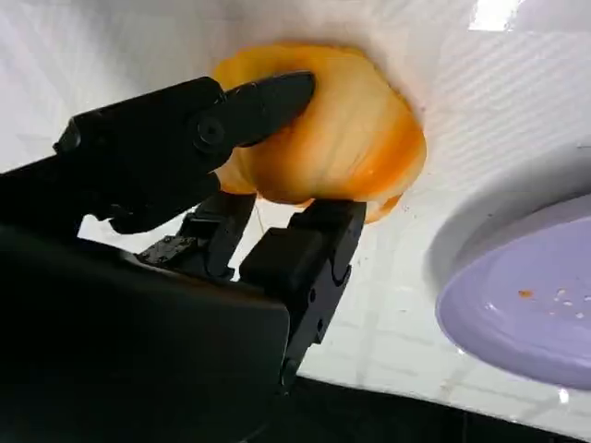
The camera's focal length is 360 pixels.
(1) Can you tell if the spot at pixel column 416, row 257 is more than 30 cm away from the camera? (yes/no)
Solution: No
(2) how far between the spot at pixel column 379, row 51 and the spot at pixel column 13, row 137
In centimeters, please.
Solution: 24.4 cm
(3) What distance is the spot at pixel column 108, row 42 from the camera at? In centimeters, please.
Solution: 16.1 cm
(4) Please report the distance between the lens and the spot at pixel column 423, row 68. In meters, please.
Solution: 0.129 m
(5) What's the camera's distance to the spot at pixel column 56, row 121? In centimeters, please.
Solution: 21.2 cm
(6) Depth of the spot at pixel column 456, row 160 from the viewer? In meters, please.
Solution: 0.153 m
